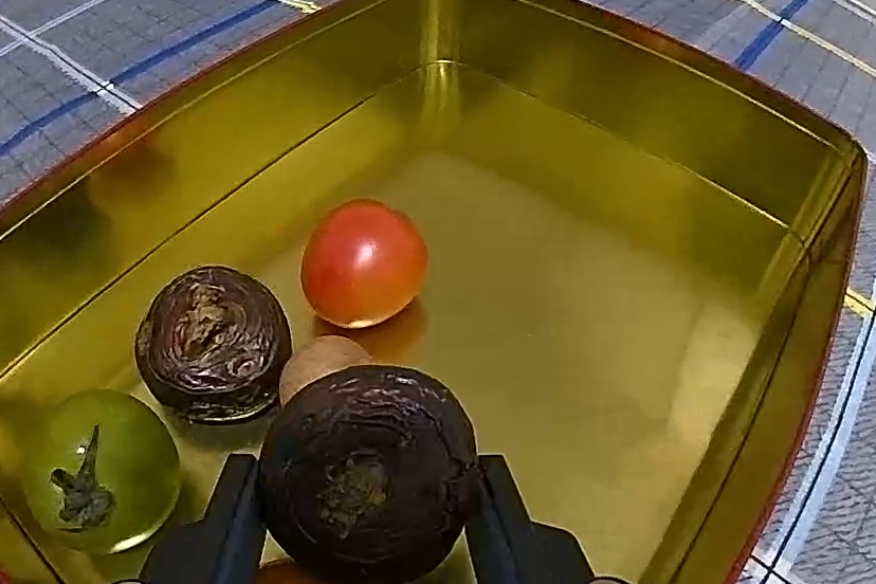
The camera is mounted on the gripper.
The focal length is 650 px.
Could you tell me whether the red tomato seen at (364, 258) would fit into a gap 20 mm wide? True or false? false
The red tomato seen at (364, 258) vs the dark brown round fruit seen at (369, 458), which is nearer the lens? the dark brown round fruit
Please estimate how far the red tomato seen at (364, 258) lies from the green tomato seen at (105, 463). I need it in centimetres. about 8 cm
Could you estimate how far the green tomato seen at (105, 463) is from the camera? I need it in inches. about 5 in
